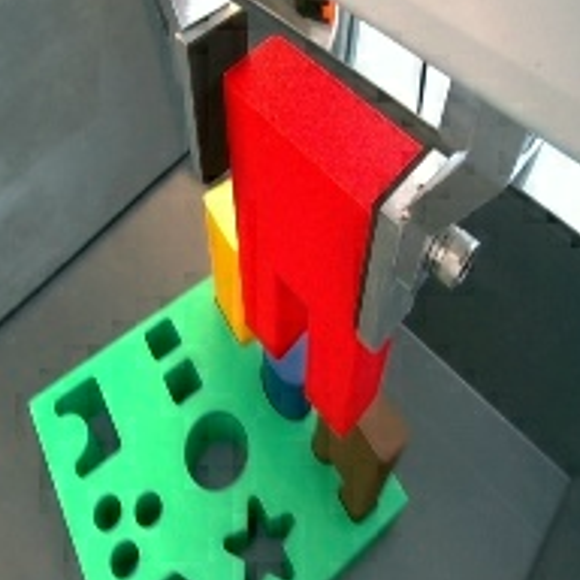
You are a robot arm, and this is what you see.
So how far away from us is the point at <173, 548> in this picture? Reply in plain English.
It's about 14 in away.
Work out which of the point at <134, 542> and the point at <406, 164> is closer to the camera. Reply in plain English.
I'd say the point at <406, 164>.
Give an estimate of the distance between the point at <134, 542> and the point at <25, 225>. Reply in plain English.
approx 12 in
